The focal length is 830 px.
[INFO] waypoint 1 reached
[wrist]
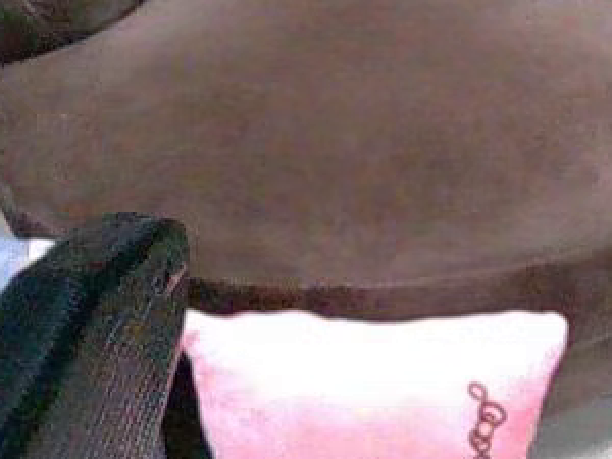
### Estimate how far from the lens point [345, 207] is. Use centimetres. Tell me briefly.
About 64.6 centimetres from the camera.

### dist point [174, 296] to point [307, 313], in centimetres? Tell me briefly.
I'd say 54.9 centimetres.

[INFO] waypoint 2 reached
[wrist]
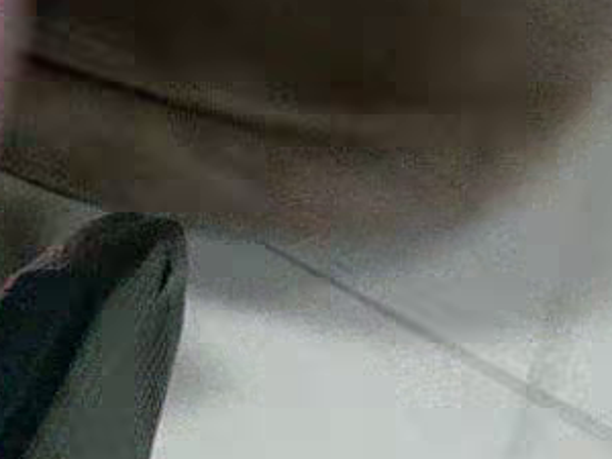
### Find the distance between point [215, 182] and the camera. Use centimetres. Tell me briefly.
Roughly 58.8 centimetres from the viewpoint.

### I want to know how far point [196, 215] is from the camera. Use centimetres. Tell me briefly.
I'd estimate 63.5 centimetres.

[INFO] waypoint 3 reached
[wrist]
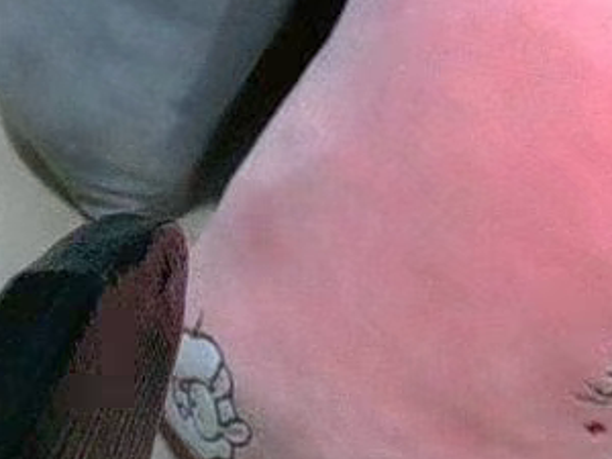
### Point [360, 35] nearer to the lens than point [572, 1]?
No

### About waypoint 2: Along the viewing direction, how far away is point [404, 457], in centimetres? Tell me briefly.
62.0 centimetres.

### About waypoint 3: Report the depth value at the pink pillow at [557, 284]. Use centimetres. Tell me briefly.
About 32.4 centimetres from the camera.

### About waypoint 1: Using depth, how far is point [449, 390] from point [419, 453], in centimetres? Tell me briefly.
Estimated: 4.8 centimetres.

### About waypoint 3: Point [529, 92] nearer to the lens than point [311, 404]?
Yes

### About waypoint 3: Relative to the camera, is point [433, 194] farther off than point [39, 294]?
Yes

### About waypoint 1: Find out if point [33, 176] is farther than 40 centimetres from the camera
Yes

